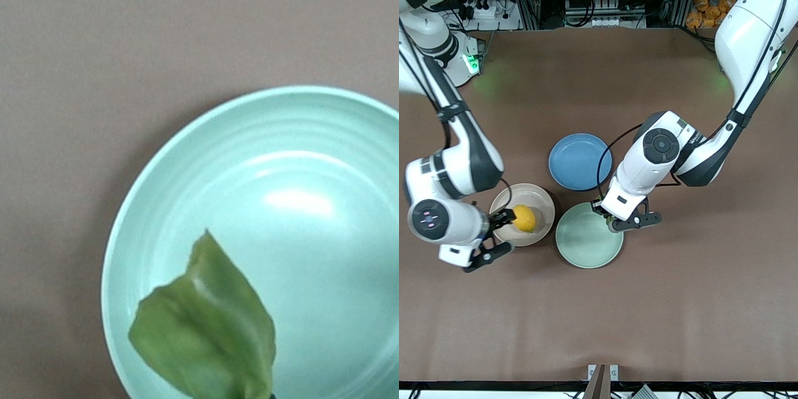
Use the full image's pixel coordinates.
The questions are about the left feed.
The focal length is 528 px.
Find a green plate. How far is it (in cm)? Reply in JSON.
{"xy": [383, 248], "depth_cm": 28.7}
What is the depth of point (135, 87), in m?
0.244
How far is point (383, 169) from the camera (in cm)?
27.4
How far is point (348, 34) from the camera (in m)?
0.268
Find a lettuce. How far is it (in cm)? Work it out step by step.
Location: (209, 336)
Edges: (132, 343), (275, 338)
Apparent span = sqrt((275 - 132)**2 + (343 - 338)**2) = 143 px
Physical span ~ 3.6 cm
Depth = focal length * physical span / apparent span = 528 * 3.6 / 143 = 13.3 cm
